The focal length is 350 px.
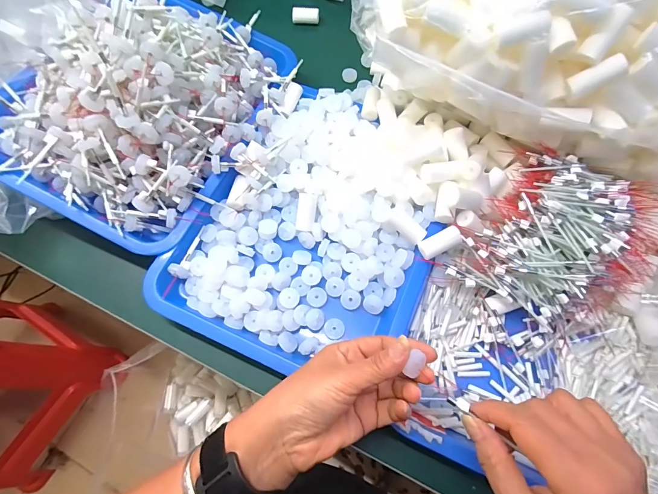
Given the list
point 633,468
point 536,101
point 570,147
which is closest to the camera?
point 633,468

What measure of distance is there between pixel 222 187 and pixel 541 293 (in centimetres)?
35.0

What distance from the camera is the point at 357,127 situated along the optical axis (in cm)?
41.4

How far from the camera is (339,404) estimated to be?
0.239 meters

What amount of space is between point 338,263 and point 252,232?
10.2 centimetres

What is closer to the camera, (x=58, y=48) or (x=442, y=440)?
(x=442, y=440)

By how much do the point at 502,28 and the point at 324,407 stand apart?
33.1 cm

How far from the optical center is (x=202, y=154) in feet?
1.284

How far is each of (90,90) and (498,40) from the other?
36.2 cm

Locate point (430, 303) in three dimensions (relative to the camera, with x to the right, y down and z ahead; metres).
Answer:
(0.105, 0.058, 0.357)

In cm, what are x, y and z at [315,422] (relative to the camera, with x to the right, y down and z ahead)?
(-0.9, 12.0, 23.6)

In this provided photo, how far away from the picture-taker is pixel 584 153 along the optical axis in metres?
0.350

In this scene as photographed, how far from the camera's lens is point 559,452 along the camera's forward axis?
198mm

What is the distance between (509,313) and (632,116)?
0.671ft

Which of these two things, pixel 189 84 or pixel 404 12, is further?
pixel 189 84

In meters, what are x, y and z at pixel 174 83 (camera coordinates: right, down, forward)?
(-0.161, -0.171, 0.360)

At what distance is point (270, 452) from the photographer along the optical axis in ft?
0.781

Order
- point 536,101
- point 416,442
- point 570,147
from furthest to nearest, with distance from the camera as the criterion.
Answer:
point 570,147 > point 536,101 > point 416,442

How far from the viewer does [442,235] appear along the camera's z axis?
1.121ft

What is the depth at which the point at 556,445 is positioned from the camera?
0.660 ft

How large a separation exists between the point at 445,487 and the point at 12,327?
4.906 ft

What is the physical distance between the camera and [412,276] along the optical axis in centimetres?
34.5

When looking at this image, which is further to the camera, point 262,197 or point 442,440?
point 262,197
